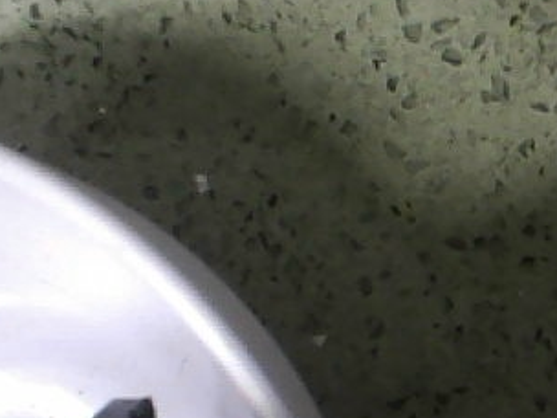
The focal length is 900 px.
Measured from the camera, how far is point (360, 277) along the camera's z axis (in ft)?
0.439

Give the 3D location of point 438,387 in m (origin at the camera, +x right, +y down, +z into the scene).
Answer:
(0.024, 0.026, 0.131)

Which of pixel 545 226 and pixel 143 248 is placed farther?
pixel 545 226

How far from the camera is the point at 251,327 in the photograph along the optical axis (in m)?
0.094

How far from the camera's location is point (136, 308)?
13.3cm

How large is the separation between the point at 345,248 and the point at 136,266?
51mm

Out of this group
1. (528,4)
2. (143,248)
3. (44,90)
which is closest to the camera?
(143,248)

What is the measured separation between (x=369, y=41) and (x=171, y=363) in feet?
0.181

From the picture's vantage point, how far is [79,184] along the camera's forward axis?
0.094 m

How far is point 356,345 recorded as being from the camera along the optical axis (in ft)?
0.441

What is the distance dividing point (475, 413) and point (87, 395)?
59 mm

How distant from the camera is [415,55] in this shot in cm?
13.1

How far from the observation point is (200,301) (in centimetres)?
8.8

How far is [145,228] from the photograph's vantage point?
3.71 inches

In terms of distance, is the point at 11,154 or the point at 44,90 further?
the point at 44,90

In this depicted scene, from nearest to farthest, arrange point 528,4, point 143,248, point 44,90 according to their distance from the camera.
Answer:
point 143,248 → point 528,4 → point 44,90

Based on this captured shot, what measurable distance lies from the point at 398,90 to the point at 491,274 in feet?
0.099

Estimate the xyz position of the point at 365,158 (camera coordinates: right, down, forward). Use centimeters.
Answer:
(1.3, -0.7, 13.3)

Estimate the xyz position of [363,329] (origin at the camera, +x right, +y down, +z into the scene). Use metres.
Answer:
(0.013, 0.018, 0.134)

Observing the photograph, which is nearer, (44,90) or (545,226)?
(545,226)

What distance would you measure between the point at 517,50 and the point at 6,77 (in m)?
0.079

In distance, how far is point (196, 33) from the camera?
0.139 metres
